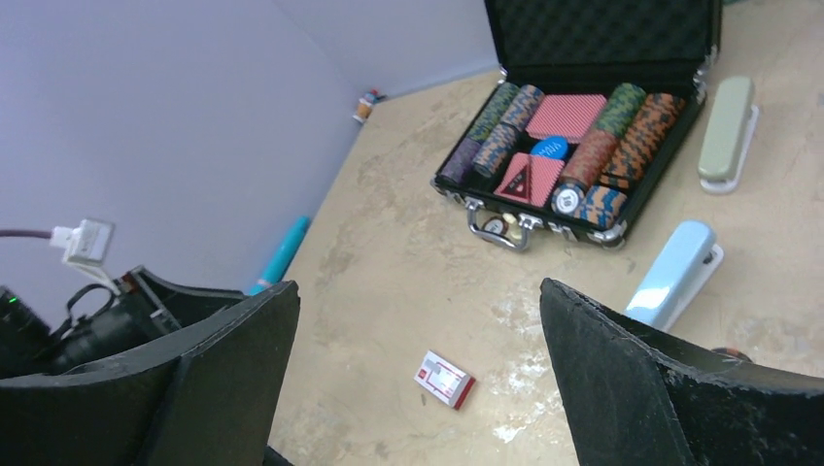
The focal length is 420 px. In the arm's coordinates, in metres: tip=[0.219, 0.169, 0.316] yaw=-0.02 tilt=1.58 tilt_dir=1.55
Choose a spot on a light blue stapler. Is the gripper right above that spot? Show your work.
Light blue stapler: at (673, 275)
Going straight down, the gripper lands: below the picture
Offset right in the picture ≈ 0.082 m
Offset up in the picture ≈ 0.135 m
Picture right, in the arm's axes = (cos(yaw), sin(yaw)) = (cos(-0.02), sin(-0.02)) = (1.000, -0.020)
Picture up, in the arm's axes = (-sin(yaw), cos(yaw)) = (0.020, 1.000)
Move = offset right · picture right + offset up · picture up = 0.082 · (1.000, -0.020) + 0.135 · (0.020, 1.000) = (0.085, 0.133) m
Goal = tip + move = (0.219, 0.169) + (0.085, 0.133) = (0.304, 0.302) m
Length of the move = √(0.085² + 0.133²) = 0.158 m
Lined up (within 0.02 m)? 0.158 ≥ 0.02, so no
